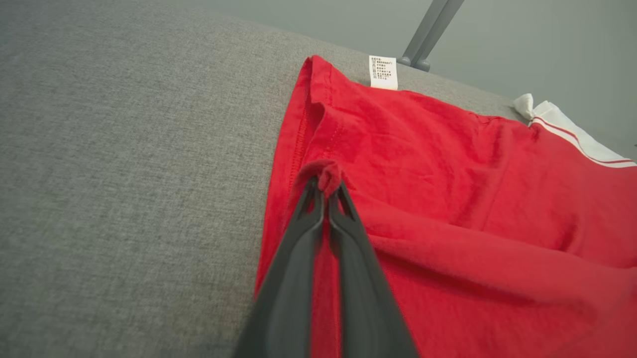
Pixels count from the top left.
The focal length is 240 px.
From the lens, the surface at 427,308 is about twelve centimetres away.
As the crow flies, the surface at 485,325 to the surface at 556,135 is twenty-four centimetres.
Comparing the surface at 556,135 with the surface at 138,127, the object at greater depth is the surface at 556,135.
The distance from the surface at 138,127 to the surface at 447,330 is nineteen centimetres.
